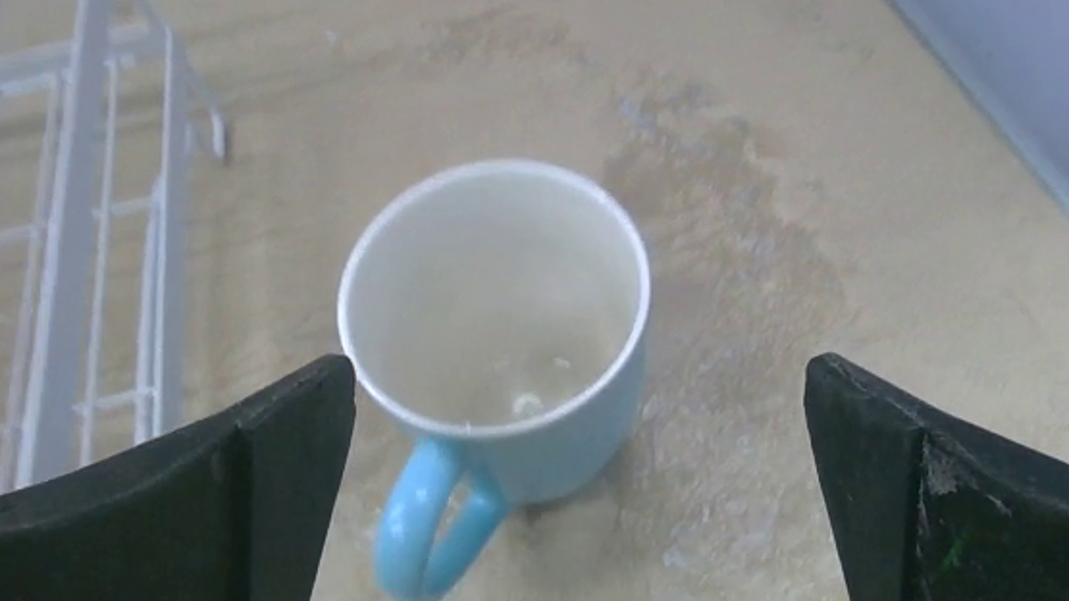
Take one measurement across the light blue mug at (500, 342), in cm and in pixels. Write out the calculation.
Physical size ~ 10.3 cm
Opposite edges: (473, 165), (525, 506)
Apparent size = sqrt((525 - 473)**2 + (506 - 165)**2) = 345 px
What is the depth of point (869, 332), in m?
0.30
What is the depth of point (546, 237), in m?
0.23
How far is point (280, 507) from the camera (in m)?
0.11
